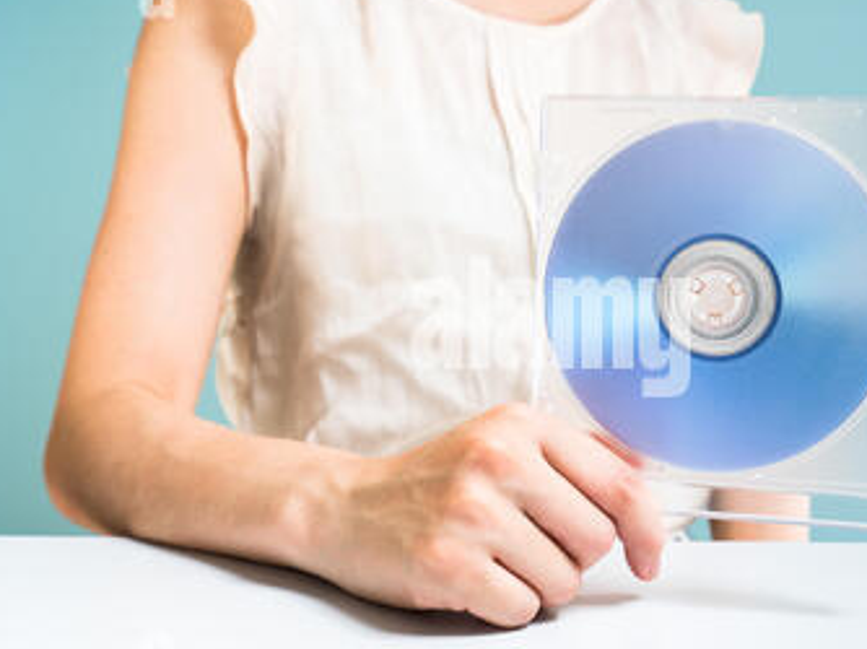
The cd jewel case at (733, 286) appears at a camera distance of 0.498 metres.
